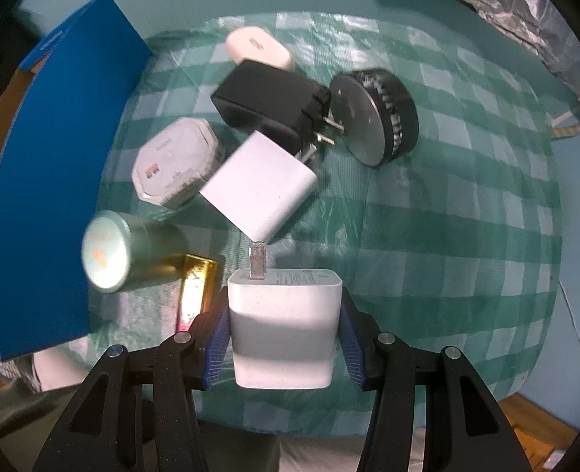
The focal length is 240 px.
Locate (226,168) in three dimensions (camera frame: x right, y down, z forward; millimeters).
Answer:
(-36, -38, 127)

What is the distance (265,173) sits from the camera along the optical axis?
12.5 centimetres

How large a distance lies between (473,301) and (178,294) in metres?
0.223

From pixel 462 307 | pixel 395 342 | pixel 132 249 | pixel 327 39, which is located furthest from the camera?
pixel 327 39

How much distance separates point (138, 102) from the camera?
0.164m

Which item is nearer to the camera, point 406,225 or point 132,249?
point 132,249

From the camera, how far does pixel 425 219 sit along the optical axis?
144mm

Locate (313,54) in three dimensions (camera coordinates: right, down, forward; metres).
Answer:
(0.021, -0.157, 0.159)

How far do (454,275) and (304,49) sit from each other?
222 mm

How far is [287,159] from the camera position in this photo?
0.411 feet

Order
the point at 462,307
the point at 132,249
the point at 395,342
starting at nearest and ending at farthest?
the point at 395,342
the point at 132,249
the point at 462,307

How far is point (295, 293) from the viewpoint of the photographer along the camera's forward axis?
9.7 cm

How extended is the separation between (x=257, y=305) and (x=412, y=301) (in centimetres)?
10.8

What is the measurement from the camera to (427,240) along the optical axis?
0.143m

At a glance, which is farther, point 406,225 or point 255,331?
point 406,225

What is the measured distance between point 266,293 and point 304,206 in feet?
0.233

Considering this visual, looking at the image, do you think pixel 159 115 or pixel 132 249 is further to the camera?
pixel 159 115

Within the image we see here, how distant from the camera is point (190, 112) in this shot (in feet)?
0.525

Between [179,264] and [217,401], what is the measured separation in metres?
0.109

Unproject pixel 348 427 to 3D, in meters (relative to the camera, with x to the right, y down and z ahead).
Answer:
(0.046, 0.149, 0.134)

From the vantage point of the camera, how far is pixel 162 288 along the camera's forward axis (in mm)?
150

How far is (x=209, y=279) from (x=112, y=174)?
134 millimetres

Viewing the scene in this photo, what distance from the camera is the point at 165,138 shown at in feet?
0.450
